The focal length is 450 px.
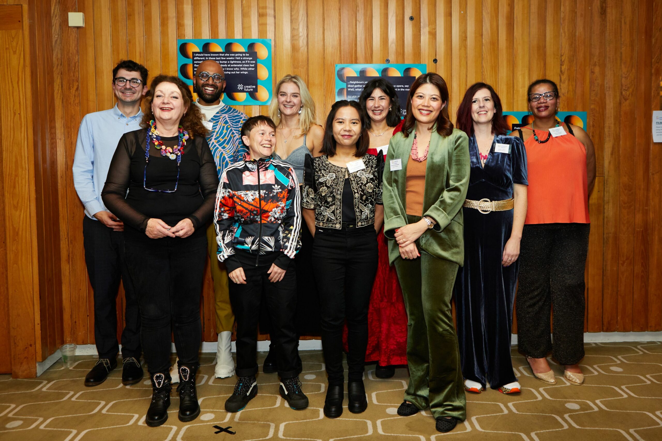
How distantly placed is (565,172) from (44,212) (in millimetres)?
3572

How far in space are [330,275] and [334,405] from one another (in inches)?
28.2

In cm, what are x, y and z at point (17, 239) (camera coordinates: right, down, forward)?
(-213, 13, 304)

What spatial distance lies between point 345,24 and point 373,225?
1799 millimetres

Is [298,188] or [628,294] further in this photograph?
[628,294]

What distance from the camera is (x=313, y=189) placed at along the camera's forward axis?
2.52m

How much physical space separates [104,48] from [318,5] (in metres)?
1.64

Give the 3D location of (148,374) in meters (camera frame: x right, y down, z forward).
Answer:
(-1.24, 1.05, 3.04)

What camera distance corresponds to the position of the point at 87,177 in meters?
3.05

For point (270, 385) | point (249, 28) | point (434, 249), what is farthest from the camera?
point (249, 28)

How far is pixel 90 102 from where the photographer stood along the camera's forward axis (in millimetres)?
3381

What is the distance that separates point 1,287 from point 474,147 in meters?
3.25

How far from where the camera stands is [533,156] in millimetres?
2889

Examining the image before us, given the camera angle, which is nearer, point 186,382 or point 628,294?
point 186,382

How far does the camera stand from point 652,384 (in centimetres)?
282

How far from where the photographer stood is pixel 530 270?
300 centimetres

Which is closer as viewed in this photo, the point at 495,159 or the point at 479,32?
the point at 495,159

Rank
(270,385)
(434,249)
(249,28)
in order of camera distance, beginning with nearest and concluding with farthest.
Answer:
1. (434,249)
2. (270,385)
3. (249,28)

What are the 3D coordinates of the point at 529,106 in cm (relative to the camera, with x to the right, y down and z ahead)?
(142, -81, 320)

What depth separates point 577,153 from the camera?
9.47ft

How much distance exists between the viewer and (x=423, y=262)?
2.36m

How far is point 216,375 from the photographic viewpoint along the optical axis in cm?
300

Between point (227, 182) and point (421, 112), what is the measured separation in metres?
1.11
